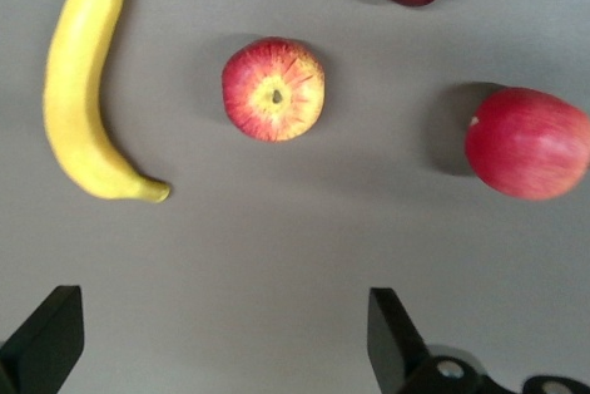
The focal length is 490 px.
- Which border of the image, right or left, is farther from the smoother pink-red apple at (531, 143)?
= left
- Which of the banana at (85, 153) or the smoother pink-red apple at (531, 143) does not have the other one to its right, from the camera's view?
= the smoother pink-red apple
